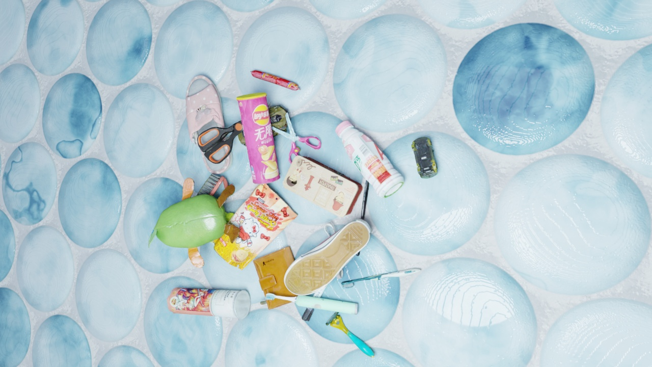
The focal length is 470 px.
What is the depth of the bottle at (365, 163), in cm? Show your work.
Edge pixels: (340, 123), (395, 192)
Actual size across the view ≈ 19.9 cm
Size in the image = √((395 - 340)² + (192 - 123)²) = 88 px
Depth = focal length · actual size / size in the image = 470 · 19.9 / 88 = 106.3 cm
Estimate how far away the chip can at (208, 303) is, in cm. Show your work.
Edge pixels: (167, 301), (251, 305)
Actual size across the view ≈ 21.7 cm
Size in the image = √((251 - 167)² + (305 - 301)²) = 84 px
Depth = focal length · actual size / size in the image = 470 · 21.7 / 84 = 121.4 cm
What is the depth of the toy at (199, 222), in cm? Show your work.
Edge pixels: (232, 184), (193, 266)
Actual size across the view ≈ 22.3 cm
Size in the image = √((232 - 193)² + (266 - 184)²) = 91 px
Depth = focal length · actual size / size in the image = 470 · 22.3 / 91 = 115.2 cm
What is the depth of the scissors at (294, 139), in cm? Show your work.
Edge pixels: (272, 126), (291, 162)
Actual size across the view ≈ 9.9 cm
Size in the image = √((291 - 272)² + (162 - 126)²) = 41 px
Depth = focal length · actual size / size in the image = 470 · 9.9 / 41 = 113.5 cm
